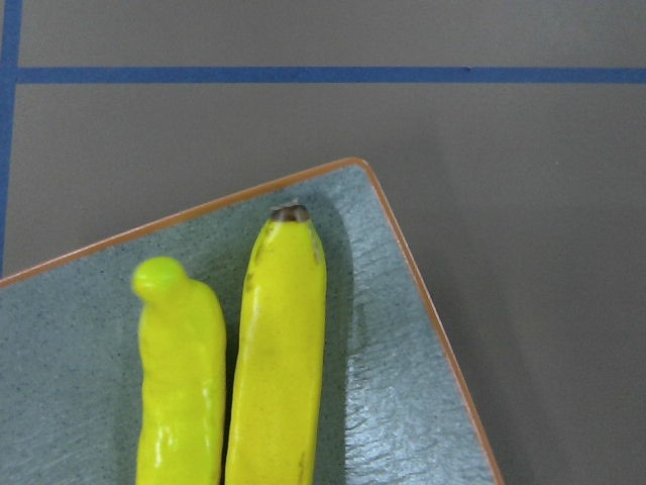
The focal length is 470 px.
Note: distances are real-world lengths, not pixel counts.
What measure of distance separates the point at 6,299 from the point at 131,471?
0.091 m

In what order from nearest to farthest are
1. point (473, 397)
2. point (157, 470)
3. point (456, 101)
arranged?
point (157, 470)
point (473, 397)
point (456, 101)

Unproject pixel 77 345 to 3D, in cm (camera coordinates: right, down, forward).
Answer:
(-10.8, 4.4, 20.6)

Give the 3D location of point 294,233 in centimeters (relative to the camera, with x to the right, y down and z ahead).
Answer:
(-1.2, -0.4, 18.8)

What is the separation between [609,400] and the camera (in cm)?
26.6

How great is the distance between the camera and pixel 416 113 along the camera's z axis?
281 mm

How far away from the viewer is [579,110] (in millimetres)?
287

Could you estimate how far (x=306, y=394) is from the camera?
18.9cm

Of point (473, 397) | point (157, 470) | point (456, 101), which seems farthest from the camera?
point (456, 101)

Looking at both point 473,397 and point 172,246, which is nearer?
point 172,246

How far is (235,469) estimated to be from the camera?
0.616 feet

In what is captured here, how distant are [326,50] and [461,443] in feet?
0.740

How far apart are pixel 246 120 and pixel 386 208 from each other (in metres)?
0.115

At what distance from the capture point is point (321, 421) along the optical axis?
0.209m

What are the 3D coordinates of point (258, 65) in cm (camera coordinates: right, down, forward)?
(-3.8, -10.7, 27.9)

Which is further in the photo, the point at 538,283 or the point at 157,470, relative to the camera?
the point at 538,283

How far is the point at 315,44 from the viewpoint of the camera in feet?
0.927

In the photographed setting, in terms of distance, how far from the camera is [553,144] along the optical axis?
0.929 ft

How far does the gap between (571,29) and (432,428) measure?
0.257 meters

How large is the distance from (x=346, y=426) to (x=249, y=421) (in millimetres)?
46

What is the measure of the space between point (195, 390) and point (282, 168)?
0.449 feet

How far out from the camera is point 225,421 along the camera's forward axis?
19.7 cm

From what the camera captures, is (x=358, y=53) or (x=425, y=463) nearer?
(x=425, y=463)
